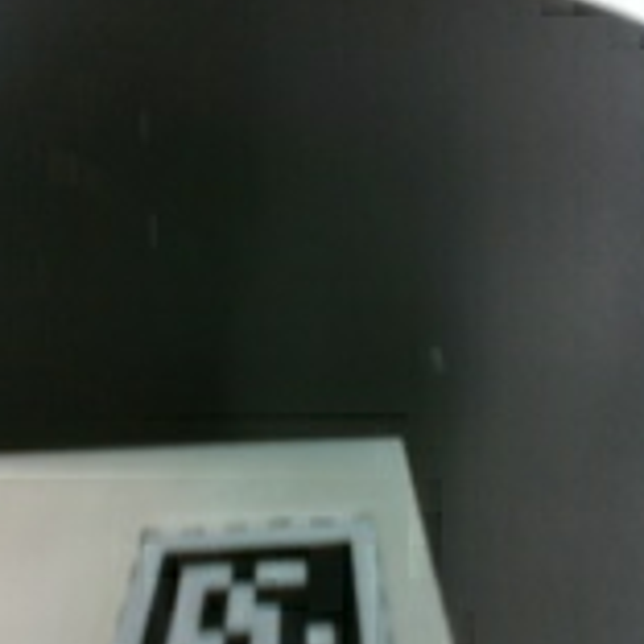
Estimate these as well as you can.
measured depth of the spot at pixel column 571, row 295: 12.4cm
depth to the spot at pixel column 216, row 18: 11.2cm
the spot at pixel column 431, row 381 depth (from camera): 12.3cm
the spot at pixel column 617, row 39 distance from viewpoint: 11.9cm
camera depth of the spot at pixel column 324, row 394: 12.1cm
